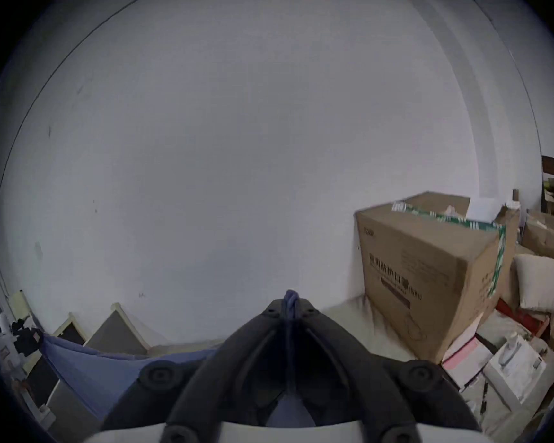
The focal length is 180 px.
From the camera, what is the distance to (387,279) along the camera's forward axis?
0.663m

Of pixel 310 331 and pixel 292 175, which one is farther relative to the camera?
pixel 292 175

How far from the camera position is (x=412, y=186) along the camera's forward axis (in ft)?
2.593

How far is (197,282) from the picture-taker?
828 millimetres

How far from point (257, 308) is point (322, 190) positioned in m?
0.677

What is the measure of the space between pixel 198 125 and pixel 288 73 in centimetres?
46.2

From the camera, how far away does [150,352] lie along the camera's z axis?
0.822 meters

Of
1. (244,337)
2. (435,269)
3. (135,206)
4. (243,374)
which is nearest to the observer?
(243,374)

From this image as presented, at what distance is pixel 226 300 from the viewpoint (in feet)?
2.825

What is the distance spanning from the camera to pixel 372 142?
74.0cm

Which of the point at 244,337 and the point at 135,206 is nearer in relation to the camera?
the point at 244,337

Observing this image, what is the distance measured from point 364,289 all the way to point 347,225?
427 millimetres

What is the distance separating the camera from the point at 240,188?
75.8 centimetres

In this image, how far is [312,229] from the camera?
32.50 inches

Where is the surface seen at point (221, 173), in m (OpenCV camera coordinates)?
(-0.238, -0.204, 0.736)

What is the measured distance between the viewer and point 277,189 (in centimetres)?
77.2

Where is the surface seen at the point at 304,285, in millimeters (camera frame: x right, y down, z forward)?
(138, 324, 883)

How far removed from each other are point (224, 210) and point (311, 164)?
42.2 cm

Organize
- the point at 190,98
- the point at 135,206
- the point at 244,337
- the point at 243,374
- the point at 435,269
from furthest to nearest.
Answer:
the point at 135,206, the point at 190,98, the point at 435,269, the point at 244,337, the point at 243,374

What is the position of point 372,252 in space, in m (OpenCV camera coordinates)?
(0.440, 0.141, 0.763)

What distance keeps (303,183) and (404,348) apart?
33.36 inches

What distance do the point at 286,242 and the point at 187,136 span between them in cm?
65.4

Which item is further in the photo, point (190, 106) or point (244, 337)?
point (190, 106)
